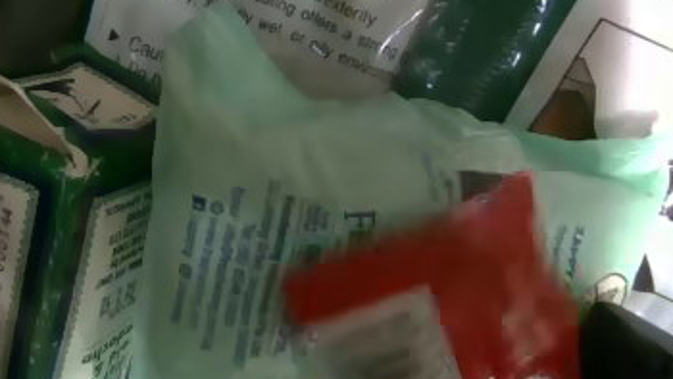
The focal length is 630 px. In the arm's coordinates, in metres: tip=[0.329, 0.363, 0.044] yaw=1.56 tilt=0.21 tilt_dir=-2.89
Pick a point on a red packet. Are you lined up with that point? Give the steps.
Red packet: at (458, 329)
Where the gripper would land: (252, 339)
Gap right in the image ≈ 0.025 m
Gap up in the image ≈ 0.015 m
Image right, in the arm's axes = (cos(yaw), sin(yaw)) = (cos(1.56), sin(1.56)) = (0.011, 1.000)
Image up, in the arm's axes = (-sin(yaw), cos(yaw)) = (-1.000, 0.011)
Move = gap right * image right + gap up * image up = 0.025 * (0.011, 1.000) + 0.015 * (-1.000, 0.011) = (-0.015, 0.025) m
New position = tip + move = (0.329, 0.363) + (-0.015, 0.025) = (0.314, 0.388) m
Length of the move = sqrt((-0.015)^2 + 0.025^2) = 0.029 m
Lined up (within 0.02 m)? 0.029 >= 0.02, so no
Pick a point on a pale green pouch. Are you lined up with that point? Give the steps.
Pale green pouch: at (275, 187)
Where the gripper would land: (252, 339)
Gap right in the image ≈ 0.004 m
Gap up in the image ≈ 0.031 m
Image right, in the arm's axes = (cos(yaw), sin(yaw)) = (cos(1.56), sin(1.56)) = (0.011, 1.000)
Image up, in the arm's axes = (-sin(yaw), cos(yaw)) = (-1.000, 0.011)
Move = gap right * image right + gap up * image up = 0.004 * (0.011, 1.000) + 0.031 * (-1.000, 0.011) = (-0.031, 0.004) m
New position = tip + move = (0.329, 0.363) + (-0.031, 0.004) = (0.298, 0.367) m
Length of the move = sqrt((-0.031)^2 + 0.004^2) = 0.031 m
Lined up (within 0.02 m)? 0.031 >= 0.02, so no
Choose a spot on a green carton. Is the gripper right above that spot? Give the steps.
Green carton: at (6, 281)
Where the gripper would land: (252, 339)
Gap right in the image ≈ -0.027 m
Gap up in the image ≈ 0.020 m
Image right, in the arm's axes = (cos(yaw), sin(yaw)) = (cos(1.56), sin(1.56)) = (0.011, 1.000)
Image up, in the arm's axes = (-sin(yaw), cos(yaw)) = (-1.000, 0.011)
Move = gap right * image right + gap up * image up = -0.027 * (0.011, 1.000) + 0.020 * (-1.000, 0.011) = (-0.020, -0.027) m
New position = tip + move = (0.329, 0.363) + (-0.020, -0.027) = (0.309, 0.336) m
Length of the move = sqrt((-0.020)^2 + (-0.027)^2) = 0.034 m
Lined up (within 0.02 m)? 0.034 >= 0.02, so no
